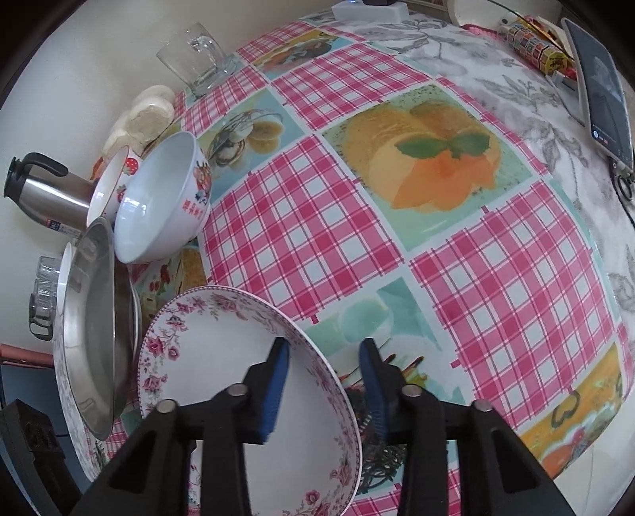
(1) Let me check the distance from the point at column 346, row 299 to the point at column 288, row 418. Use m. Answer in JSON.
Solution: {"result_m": 0.08}
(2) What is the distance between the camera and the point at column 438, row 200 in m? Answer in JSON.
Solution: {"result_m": 0.13}
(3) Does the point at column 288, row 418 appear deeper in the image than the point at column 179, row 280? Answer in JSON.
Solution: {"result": false}
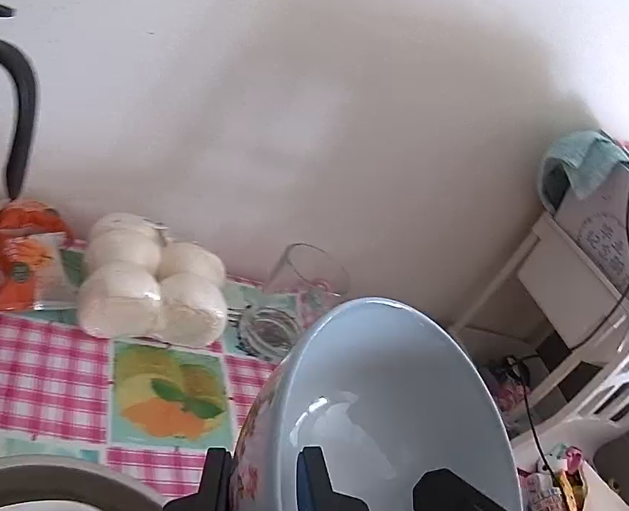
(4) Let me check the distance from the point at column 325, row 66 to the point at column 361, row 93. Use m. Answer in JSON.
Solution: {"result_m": 0.06}
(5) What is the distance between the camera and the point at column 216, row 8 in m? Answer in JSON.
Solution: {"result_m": 0.42}
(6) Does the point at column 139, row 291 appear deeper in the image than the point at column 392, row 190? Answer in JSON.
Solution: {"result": false}
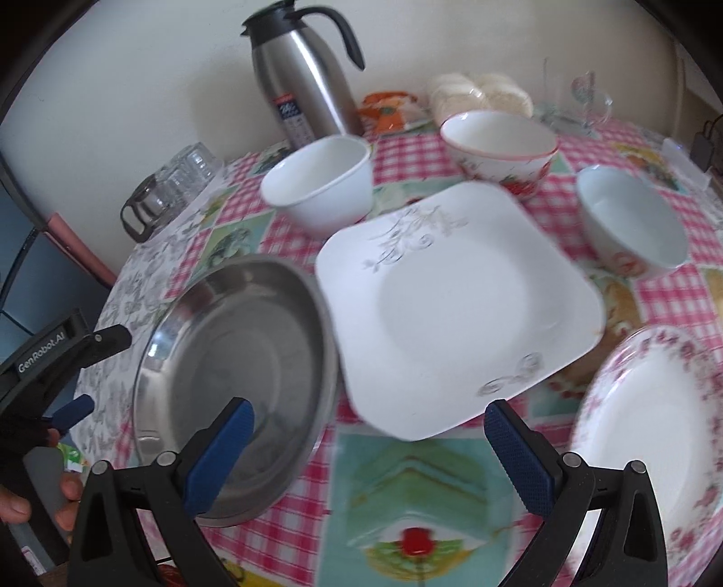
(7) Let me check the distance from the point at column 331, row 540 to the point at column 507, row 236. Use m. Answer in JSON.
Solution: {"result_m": 0.25}
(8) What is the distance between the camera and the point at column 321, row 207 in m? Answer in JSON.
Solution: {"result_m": 0.22}
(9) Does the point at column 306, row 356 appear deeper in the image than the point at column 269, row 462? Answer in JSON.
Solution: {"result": true}
